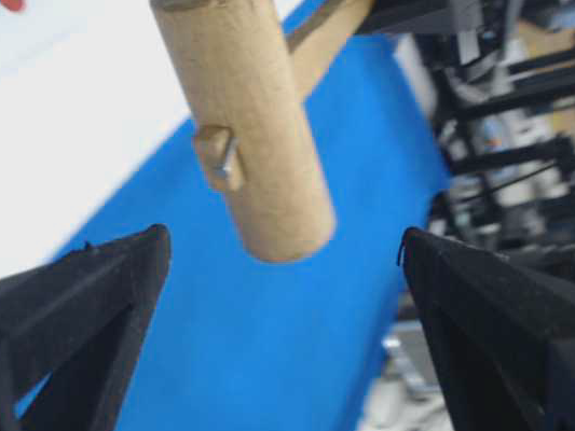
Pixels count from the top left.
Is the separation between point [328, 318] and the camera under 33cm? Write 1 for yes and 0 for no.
0
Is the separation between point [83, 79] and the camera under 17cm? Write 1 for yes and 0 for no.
0
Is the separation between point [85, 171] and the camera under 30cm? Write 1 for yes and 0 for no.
0
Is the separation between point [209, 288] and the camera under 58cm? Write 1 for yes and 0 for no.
1
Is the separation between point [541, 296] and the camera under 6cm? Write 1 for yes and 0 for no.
0
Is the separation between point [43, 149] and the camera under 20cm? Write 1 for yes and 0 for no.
0
